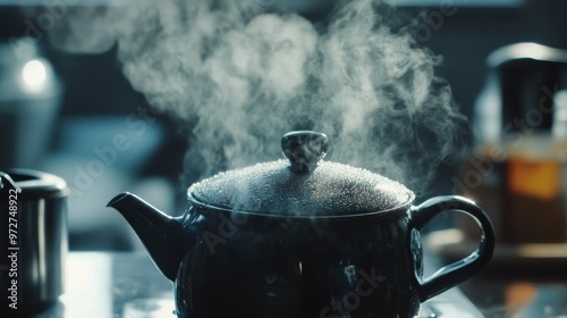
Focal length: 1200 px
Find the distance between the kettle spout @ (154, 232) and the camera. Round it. Approx. 81 centimeters
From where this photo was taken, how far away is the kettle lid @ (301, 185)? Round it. Approx. 78 centimeters
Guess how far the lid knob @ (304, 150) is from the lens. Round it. Approx. 80 centimeters
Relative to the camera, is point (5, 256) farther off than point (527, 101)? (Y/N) N
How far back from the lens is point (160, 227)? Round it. Approx. 81 centimeters
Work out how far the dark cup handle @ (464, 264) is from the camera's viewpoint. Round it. Approx. 81 centimeters
